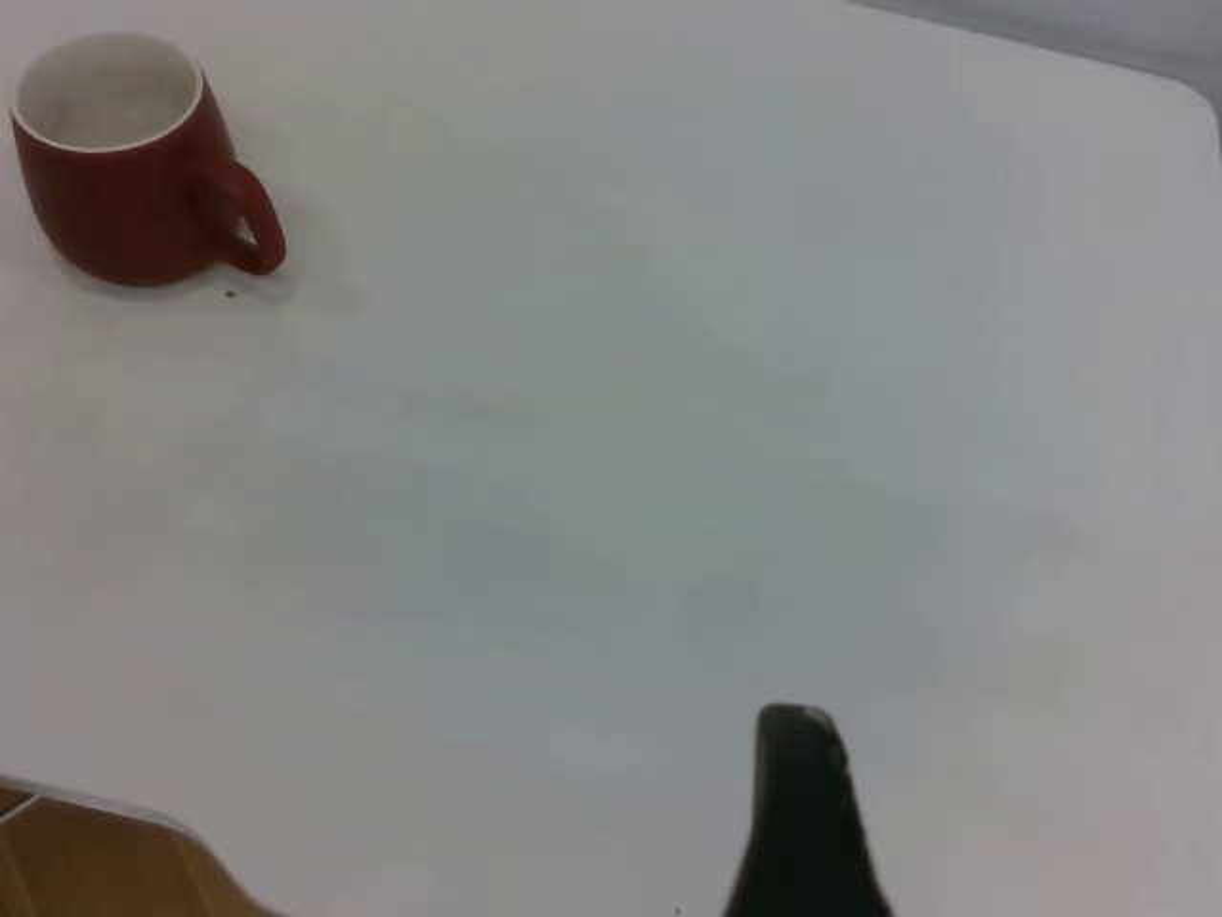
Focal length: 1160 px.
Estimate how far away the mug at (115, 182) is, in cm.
52.4
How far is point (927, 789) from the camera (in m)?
0.472
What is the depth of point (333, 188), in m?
0.608
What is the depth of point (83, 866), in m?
1.183
